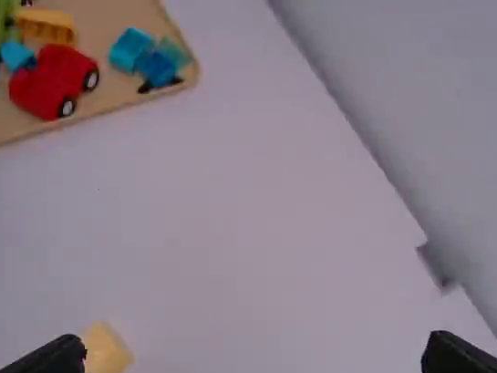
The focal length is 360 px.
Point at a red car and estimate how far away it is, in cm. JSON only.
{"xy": [46, 88], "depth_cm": 38.4}
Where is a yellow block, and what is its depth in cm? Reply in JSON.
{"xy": [109, 357], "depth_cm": 32.4}
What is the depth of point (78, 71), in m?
0.402
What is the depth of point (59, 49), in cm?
40.5
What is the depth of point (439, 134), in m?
0.432
